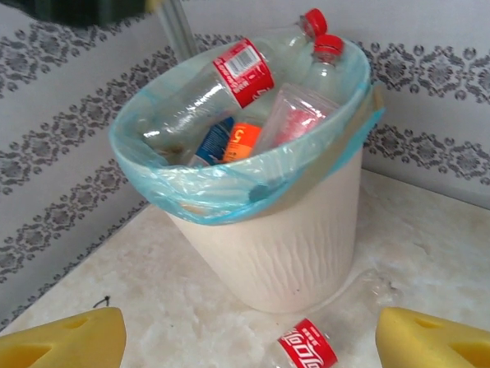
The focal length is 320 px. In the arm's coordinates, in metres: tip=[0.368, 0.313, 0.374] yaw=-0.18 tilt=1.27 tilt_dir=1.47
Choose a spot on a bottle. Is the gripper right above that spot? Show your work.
Bottle: at (303, 355)
Spot straight below the gripper: below the picture
Offset right in the picture ≈ -0.015 m
Offset up in the picture ≈ 0.100 m
Picture right, in the arm's axes = (cos(yaw), sin(yaw)) = (cos(-0.18), sin(-0.18)) = (0.984, -0.179)
Picture up, in the arm's axes = (-sin(yaw), cos(yaw)) = (0.179, 0.984)
Move = offset right × picture right + offset up × picture up = -0.015 × (0.984, -0.179) + 0.100 × (0.179, 0.984) = (0.003, 0.101) m
New position = tip + move = (0.368, 0.313) + (0.003, 0.101) = (0.371, 0.414) m
Distance to move = √(0.003² + 0.101²) = 0.101 m
Lined up (within 0.02 m)? 0.101 ≥ 0.02, so no
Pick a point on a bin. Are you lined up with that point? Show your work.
Bin: at (282, 238)
Spot straight below the gripper: below the picture
Offset right in the picture ≈ -0.008 m
Offset up in the picture ≈ 0.163 m
Picture right, in the arm's axes = (cos(yaw), sin(yaw)) = (cos(-0.18), sin(-0.18)) = (0.984, -0.179)
Picture up, in the arm's axes = (-sin(yaw), cos(yaw)) = (0.179, 0.984)
Move = offset right × picture right + offset up × picture up = -0.008 × (0.984, -0.179) + 0.163 × (0.179, 0.984) = (0.021, 0.162) m
New position = tip + move = (0.368, 0.313) + (0.021, 0.162) = (0.389, 0.475) m
Distance to move = √(0.021² + 0.162²) = 0.163 m
Lined up (within 0.02 m)? 0.163 ≥ 0.02, so no
